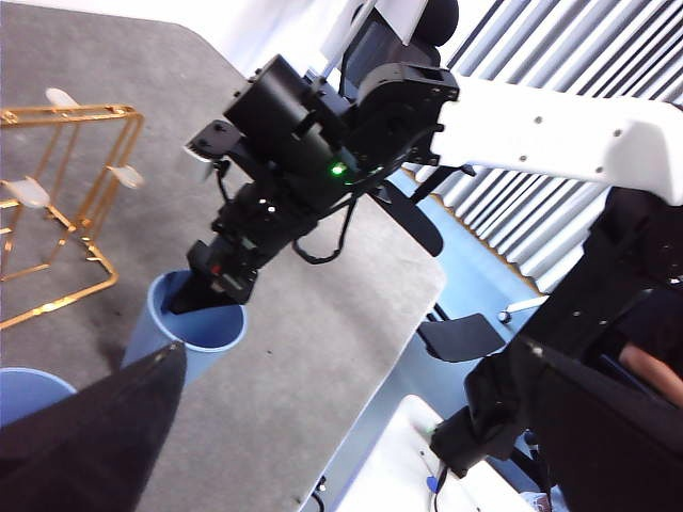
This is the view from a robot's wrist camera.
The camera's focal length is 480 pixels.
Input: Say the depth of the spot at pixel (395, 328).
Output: Roughly 74.5 cm
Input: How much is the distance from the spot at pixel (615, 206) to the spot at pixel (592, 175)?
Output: Roughly 8.4 cm
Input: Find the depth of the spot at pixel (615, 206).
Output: Roughly 43.2 cm
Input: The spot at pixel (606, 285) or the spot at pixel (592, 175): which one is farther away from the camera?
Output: The spot at pixel (606, 285)
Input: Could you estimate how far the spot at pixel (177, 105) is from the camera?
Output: Roughly 81.1 cm
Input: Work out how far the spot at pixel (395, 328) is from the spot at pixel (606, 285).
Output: Roughly 35.6 cm
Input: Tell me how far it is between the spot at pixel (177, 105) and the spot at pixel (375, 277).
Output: Roughly 43.8 cm
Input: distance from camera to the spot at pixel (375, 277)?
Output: Roughly 80.9 cm
